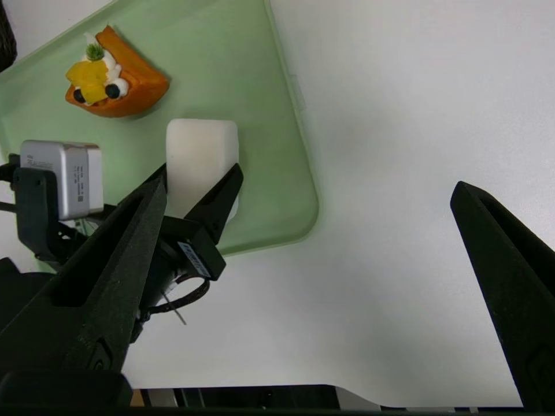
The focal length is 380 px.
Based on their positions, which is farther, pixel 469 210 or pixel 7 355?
pixel 469 210

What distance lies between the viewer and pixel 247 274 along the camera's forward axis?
36.9cm

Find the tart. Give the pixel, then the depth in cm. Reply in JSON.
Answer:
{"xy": [113, 87], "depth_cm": 33.2}

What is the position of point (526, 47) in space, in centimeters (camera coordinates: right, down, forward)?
(17.1, -11.1, 25.7)

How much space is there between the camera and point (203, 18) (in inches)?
13.51

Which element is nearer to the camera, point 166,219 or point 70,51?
point 166,219

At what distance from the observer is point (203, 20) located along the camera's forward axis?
0.343 metres

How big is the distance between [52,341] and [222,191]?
0.745ft

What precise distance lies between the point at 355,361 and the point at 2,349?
323 mm

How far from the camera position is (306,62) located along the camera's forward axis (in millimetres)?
316

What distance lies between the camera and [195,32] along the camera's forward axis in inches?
13.71

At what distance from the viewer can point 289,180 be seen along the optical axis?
33.5 cm

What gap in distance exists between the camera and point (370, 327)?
12.98 inches

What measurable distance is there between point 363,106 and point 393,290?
155 millimetres

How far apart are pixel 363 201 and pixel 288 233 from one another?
0.074 m

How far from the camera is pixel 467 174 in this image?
0.927 ft

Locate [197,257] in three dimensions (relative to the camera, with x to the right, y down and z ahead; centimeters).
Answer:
(-5.5, 3.4, 25.6)

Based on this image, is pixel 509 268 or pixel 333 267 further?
pixel 333 267
